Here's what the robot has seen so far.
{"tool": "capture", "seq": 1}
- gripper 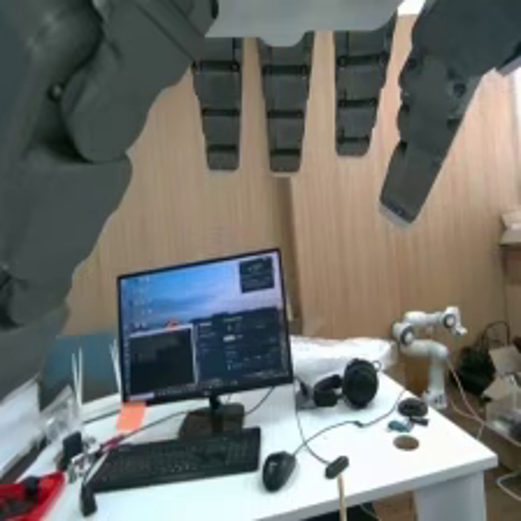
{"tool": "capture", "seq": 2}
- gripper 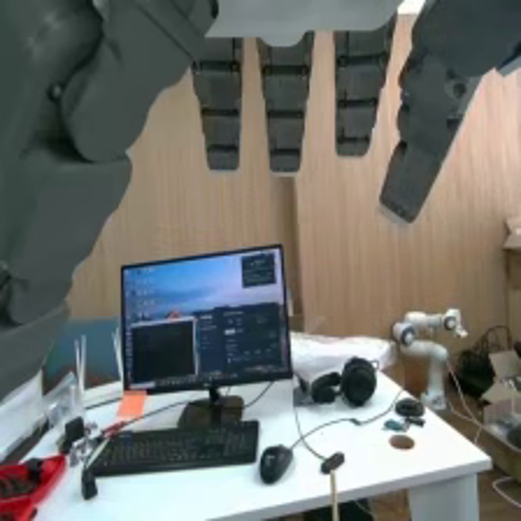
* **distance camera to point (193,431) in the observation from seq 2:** 0.92 metres
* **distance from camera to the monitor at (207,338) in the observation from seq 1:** 1.01 metres
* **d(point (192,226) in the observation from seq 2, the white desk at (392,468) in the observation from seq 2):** 2.28 metres
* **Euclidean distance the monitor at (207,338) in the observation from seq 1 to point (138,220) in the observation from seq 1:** 1.94 metres
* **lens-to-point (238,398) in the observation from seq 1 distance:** 1.17 metres
